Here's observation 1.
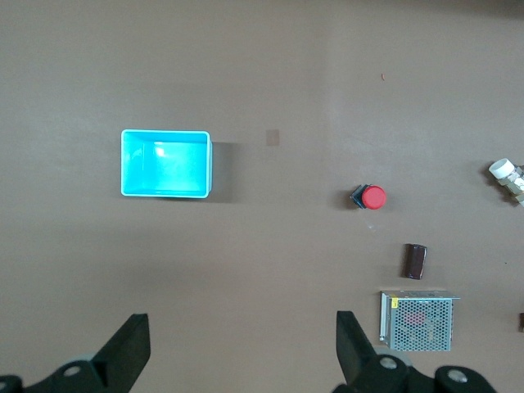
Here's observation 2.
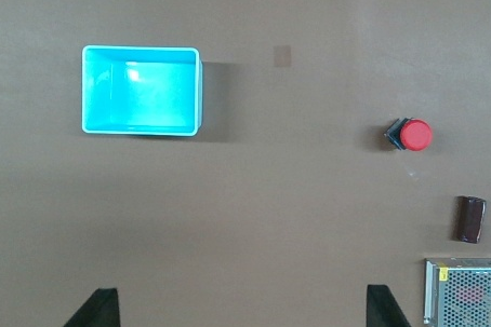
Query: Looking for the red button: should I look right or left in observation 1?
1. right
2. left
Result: 1.
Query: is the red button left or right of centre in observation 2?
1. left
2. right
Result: 2.
